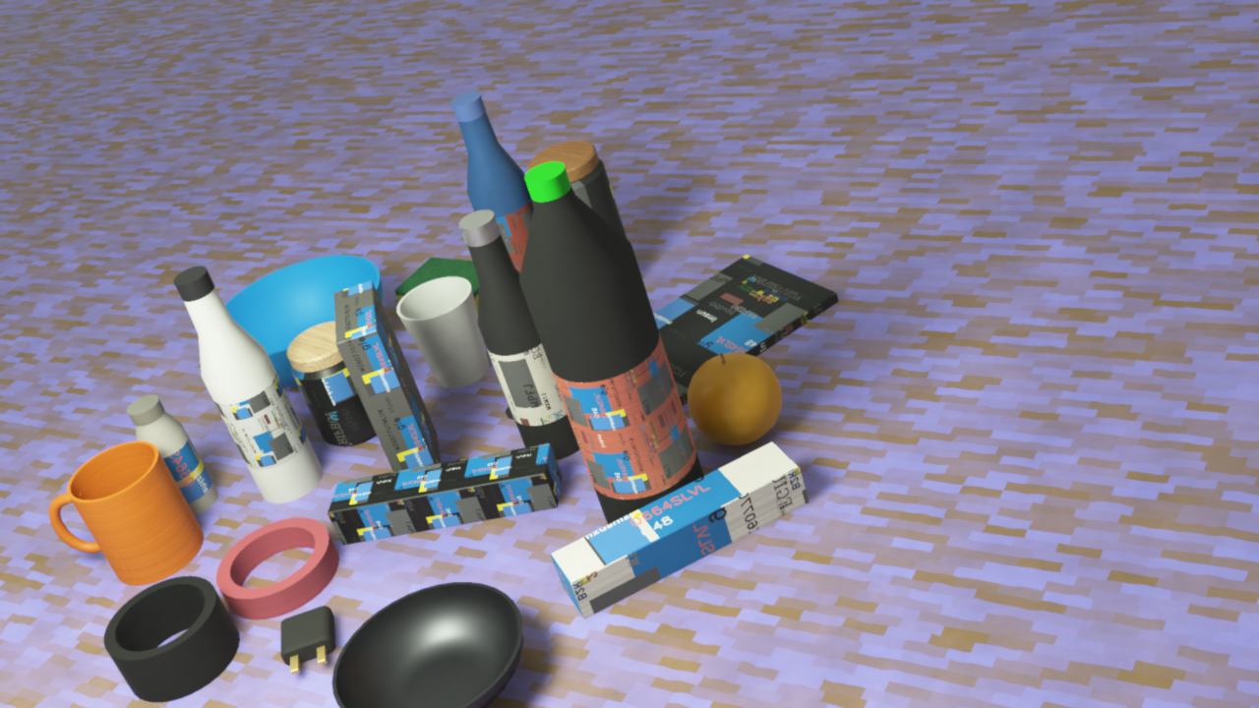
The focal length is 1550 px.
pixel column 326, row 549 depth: 1.3 m
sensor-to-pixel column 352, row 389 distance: 1.4 m
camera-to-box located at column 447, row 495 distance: 1.3 m
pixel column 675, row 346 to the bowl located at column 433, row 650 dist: 0.4 m
